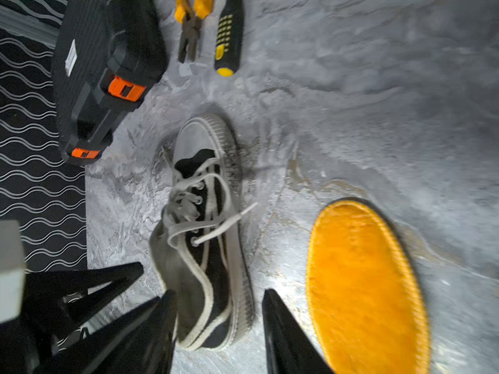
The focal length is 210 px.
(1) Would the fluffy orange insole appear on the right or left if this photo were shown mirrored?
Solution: left
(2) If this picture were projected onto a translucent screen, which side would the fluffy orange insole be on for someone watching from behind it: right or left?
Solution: left
